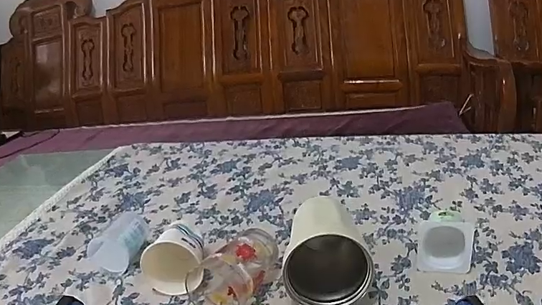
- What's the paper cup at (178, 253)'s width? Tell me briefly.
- The true width of the paper cup at (178, 253) is 59 millimetres.
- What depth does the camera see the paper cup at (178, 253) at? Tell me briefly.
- The camera sees the paper cup at (178, 253) at a depth of 478 millimetres.
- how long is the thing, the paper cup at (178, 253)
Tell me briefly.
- Measured end to end, the paper cup at (178, 253) is approximately 88 millimetres.
